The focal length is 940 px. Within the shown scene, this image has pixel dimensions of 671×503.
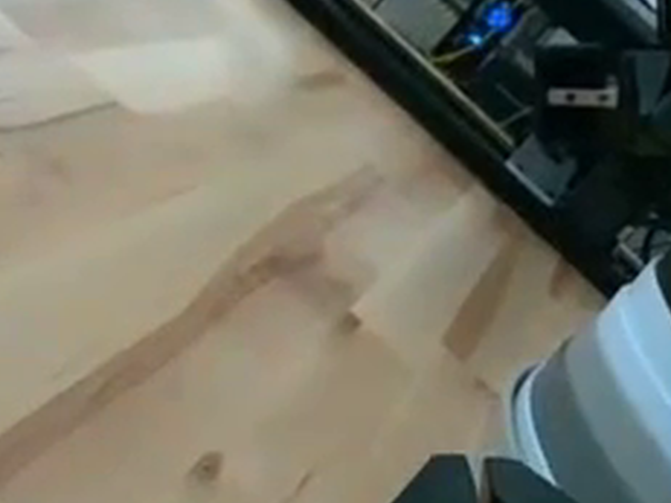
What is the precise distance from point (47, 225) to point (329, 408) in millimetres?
120

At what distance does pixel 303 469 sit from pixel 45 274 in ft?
0.351

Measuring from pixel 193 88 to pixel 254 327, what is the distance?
0.166 meters

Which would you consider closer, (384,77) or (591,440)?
(591,440)

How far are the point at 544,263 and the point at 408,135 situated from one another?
13.3 cm

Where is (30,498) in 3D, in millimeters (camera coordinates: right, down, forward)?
(-79, 65, 245)

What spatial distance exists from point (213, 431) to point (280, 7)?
1.560ft

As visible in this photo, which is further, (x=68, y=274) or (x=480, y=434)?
(x=480, y=434)

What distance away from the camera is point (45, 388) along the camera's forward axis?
0.908 ft

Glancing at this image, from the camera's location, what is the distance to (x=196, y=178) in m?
0.418

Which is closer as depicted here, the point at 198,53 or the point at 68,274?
the point at 68,274

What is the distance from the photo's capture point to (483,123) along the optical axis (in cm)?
74.4

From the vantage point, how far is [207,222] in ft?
1.301

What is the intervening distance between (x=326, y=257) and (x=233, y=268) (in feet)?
0.222

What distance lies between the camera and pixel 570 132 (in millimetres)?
605

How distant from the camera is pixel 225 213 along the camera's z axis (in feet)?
1.342

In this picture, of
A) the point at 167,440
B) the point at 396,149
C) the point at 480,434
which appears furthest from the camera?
the point at 396,149

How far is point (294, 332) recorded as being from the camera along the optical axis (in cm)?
37.7

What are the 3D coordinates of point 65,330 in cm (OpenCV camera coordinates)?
(-8.4, 2.5, 29.9)

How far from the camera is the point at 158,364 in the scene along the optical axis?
1.028ft

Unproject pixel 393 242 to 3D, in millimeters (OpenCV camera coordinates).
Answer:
(32, -4, 506)

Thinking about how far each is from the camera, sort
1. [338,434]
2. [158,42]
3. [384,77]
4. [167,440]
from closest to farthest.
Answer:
[167,440]
[338,434]
[158,42]
[384,77]

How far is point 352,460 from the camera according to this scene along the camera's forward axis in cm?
34.0
